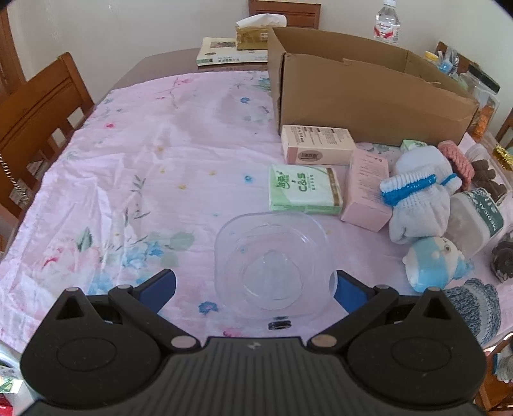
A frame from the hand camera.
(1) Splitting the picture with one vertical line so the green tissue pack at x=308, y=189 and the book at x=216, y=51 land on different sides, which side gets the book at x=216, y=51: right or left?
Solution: Left
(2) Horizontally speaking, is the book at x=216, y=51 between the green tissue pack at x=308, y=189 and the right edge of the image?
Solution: No
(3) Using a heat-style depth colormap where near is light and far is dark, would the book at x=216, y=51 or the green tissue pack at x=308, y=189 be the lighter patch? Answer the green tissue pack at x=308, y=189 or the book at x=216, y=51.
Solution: The green tissue pack
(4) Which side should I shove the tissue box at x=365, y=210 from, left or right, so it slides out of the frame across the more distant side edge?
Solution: Right
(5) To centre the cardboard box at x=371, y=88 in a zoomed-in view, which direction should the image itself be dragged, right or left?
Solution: Left
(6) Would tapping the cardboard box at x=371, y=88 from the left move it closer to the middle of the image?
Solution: No
